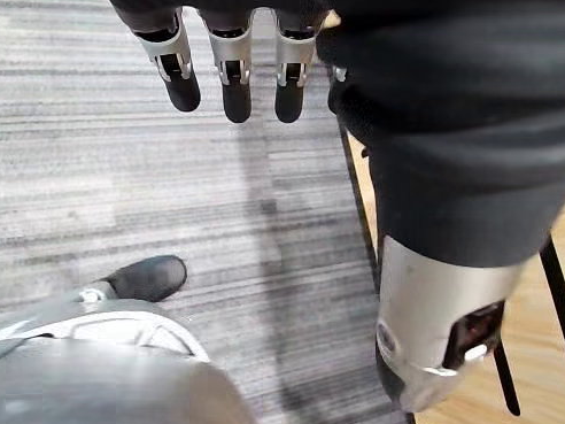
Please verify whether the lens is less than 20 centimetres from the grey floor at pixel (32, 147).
no
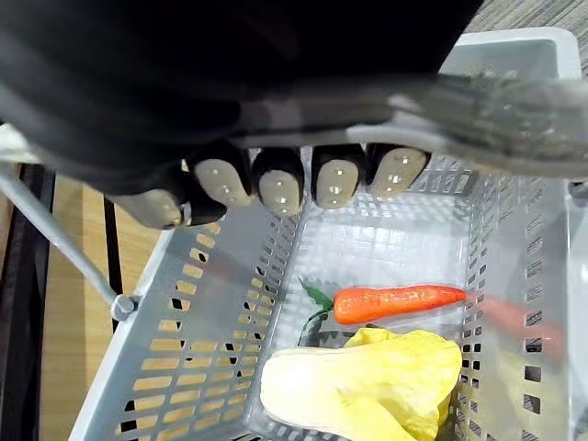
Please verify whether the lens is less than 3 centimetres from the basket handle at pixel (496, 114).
no
